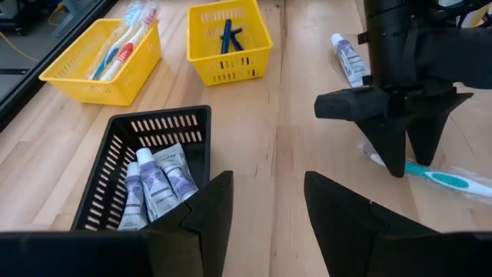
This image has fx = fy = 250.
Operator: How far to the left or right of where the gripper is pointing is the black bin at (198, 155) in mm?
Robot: Left 69 millimeters.
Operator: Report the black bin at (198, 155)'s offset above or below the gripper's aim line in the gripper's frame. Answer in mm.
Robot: Down 62 millimeters.
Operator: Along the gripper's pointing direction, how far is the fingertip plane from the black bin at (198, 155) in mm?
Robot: 174 millimeters.
